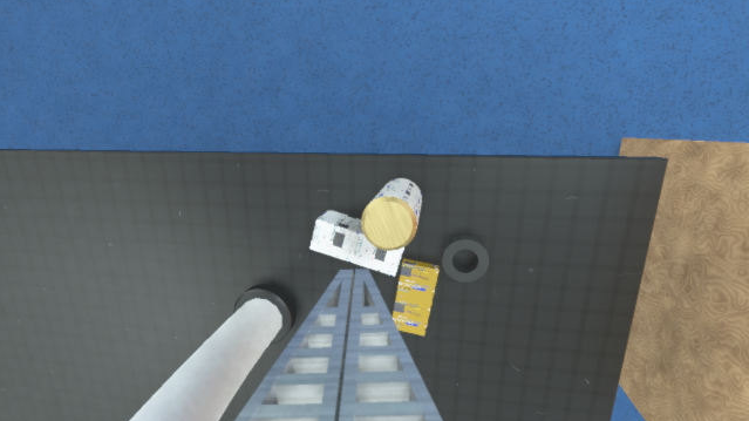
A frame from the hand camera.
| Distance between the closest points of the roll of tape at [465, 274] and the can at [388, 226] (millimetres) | 56 |
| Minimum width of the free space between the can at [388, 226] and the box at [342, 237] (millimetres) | 17 |
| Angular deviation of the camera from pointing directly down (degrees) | 16 |
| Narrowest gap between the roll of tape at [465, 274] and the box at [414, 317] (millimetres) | 6 |
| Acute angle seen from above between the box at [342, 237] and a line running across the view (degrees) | 15 |
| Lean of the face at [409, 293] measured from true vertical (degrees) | 90 |
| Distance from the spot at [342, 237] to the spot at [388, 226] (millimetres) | 109 |
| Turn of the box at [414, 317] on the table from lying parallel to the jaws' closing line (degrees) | 79 |
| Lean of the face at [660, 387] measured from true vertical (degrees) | 0 |
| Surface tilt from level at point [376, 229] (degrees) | 0 |
